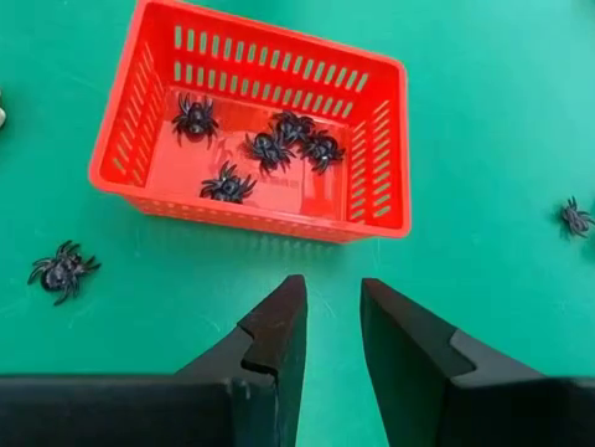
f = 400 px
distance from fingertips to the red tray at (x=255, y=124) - 18.0 cm.
